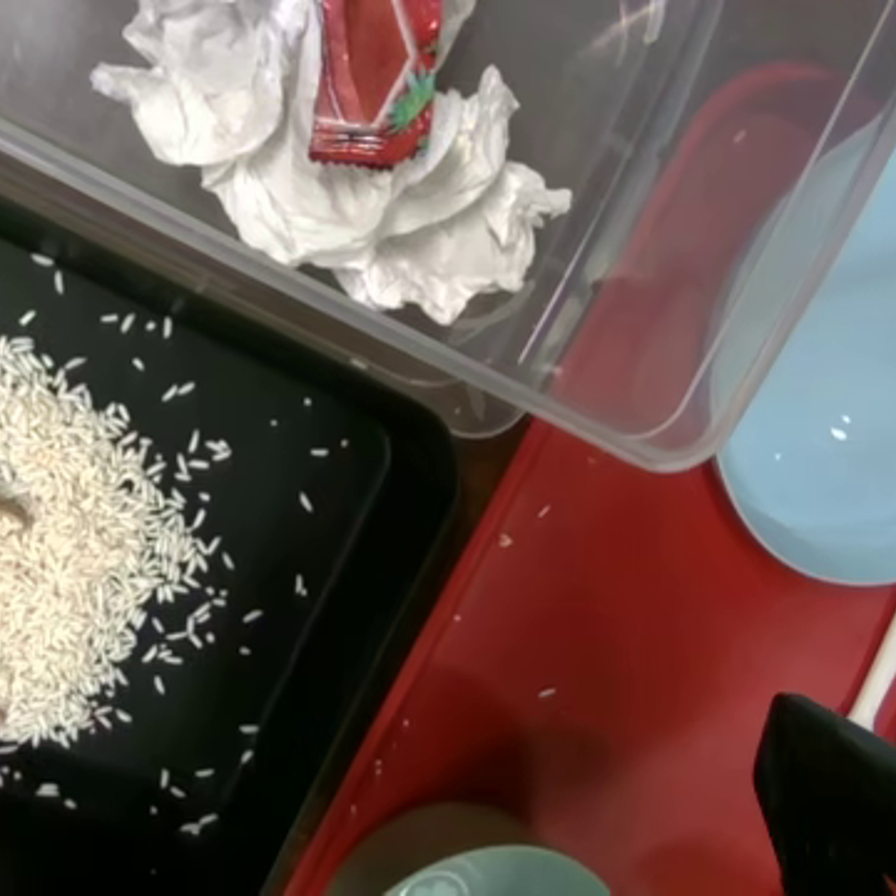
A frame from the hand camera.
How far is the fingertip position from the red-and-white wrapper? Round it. 17cm from the fingertips.
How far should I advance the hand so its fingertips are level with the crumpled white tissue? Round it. About 16cm along the axis.
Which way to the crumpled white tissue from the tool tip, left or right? Left, judging by the image.
